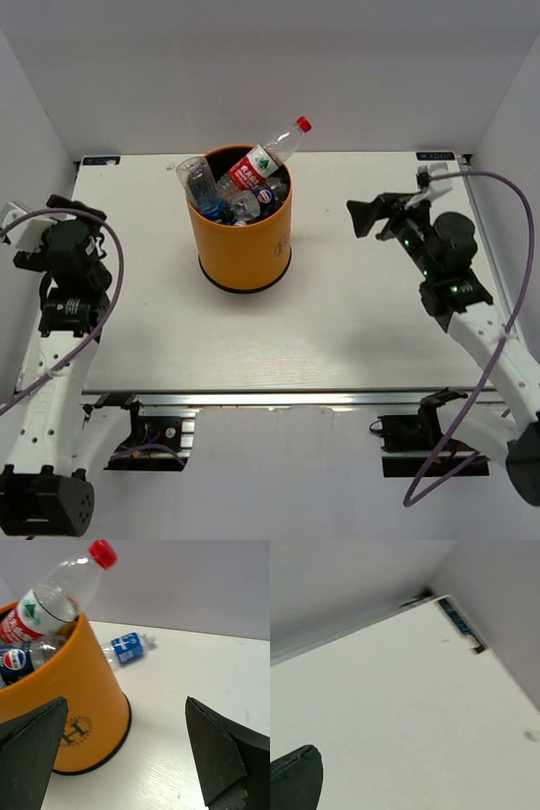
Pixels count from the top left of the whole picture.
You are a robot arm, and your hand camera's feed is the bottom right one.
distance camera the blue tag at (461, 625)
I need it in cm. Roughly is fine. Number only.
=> 68
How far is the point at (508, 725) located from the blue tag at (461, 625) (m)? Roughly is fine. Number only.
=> 0.18
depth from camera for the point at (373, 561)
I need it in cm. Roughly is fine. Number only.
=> 53
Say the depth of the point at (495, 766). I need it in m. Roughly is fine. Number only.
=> 0.56
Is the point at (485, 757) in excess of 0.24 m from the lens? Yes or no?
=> Yes
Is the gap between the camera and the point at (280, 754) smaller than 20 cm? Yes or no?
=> No
